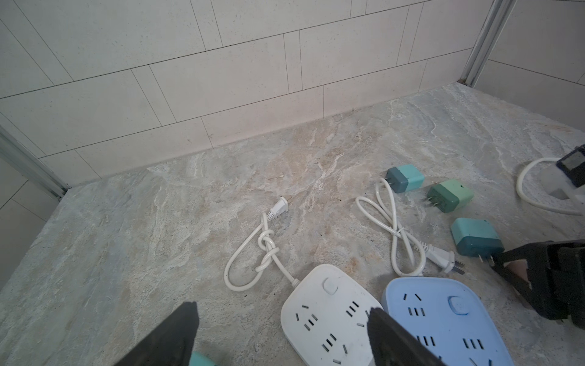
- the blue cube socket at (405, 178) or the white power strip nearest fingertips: white power strip
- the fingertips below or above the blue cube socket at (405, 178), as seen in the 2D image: below
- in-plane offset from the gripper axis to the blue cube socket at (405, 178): 21.6 cm right, then 4.6 cm down
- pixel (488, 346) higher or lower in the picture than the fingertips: lower
